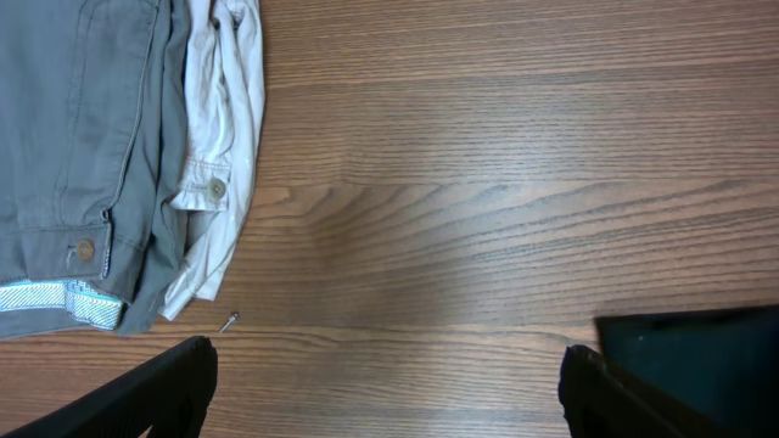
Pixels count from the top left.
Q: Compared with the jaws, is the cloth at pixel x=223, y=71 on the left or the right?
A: left
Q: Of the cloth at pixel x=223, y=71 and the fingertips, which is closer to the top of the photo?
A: the cloth at pixel x=223, y=71
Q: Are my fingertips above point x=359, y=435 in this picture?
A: yes
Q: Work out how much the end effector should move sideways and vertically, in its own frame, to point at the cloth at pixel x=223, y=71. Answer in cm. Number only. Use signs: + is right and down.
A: -13.2, -4.1
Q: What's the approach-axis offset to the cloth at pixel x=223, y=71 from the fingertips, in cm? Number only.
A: 25.9
